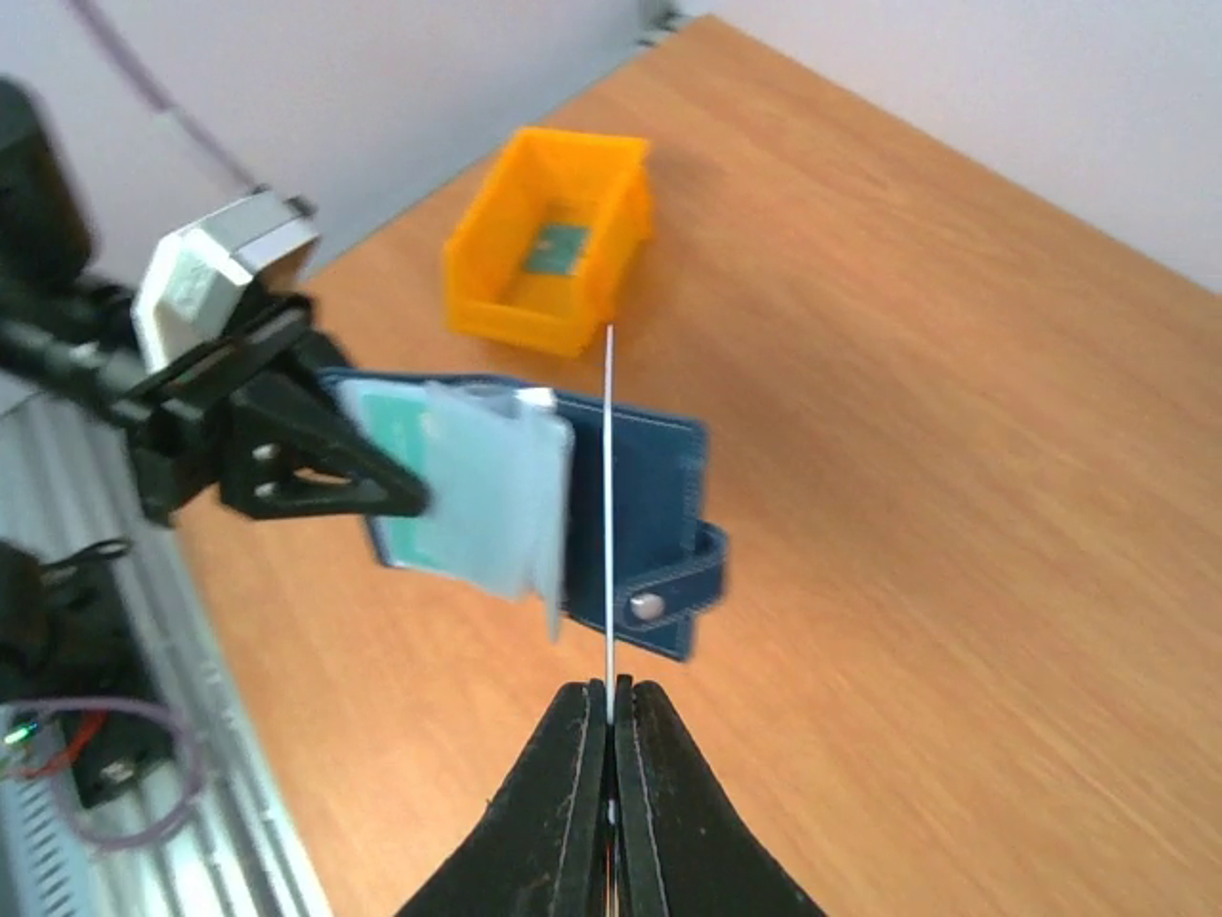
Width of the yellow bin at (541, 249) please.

Roughly 13.7 cm.

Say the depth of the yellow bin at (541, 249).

I'd estimate 66.2 cm.

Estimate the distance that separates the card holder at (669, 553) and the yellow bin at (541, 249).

About 45.9 cm apart.

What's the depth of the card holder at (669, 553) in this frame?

About 26.3 cm from the camera.

